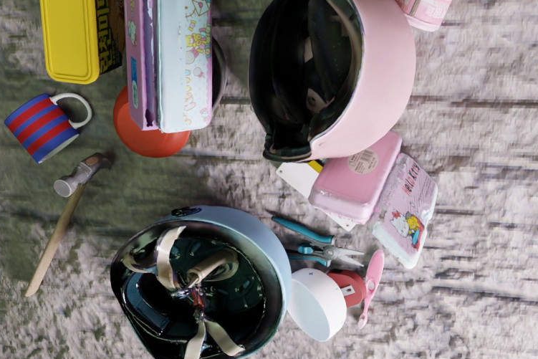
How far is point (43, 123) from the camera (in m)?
0.933
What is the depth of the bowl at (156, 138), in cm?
94.8
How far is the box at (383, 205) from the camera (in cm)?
80.1
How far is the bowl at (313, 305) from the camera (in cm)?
95.1
